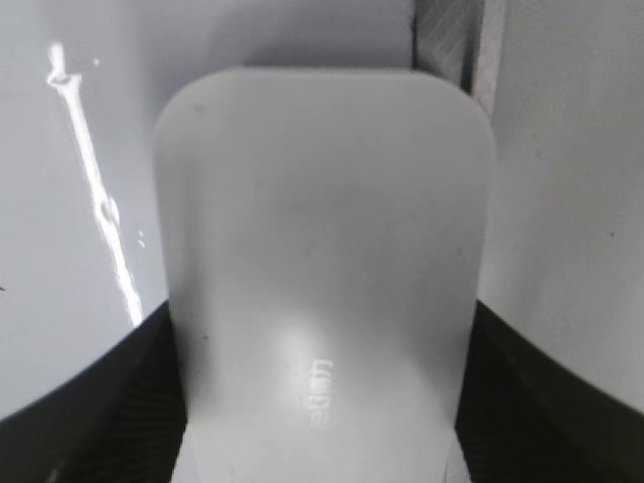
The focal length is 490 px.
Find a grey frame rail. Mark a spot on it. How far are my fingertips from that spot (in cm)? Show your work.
Where the fingertips would meet: at (319, 326), depth: about 12.1 cm
Grey frame rail: at (448, 30), depth: about 10.6 cm
Ahead = object depth - fingertip depth = 10.6 - 12.1 = -1.5 cm
Right of the fingertips: about 2.8 cm
Down from the fingertips: about -6.6 cm
Distance = sqrt(ahead^2 + right^2 + down^2) = sqrt((-1.5)^2 + 2.8^2 + (-6.6)^2) = 7.3 cm
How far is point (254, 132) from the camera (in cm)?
9.1
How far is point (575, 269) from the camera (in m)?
0.14
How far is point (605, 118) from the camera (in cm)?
11.6
